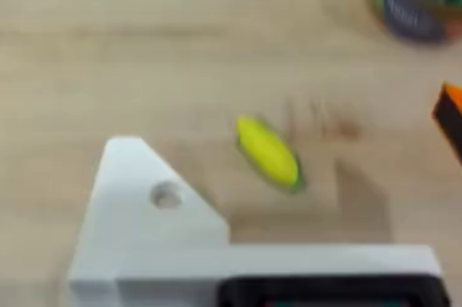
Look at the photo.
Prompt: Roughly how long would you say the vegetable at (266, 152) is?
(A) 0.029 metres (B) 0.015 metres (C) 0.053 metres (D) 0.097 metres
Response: (D) 0.097 metres

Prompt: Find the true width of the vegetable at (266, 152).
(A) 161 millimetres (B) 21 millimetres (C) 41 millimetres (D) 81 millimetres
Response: (C) 41 millimetres

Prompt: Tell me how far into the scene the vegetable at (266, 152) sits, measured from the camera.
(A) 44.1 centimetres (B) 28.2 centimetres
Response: (A) 44.1 centimetres

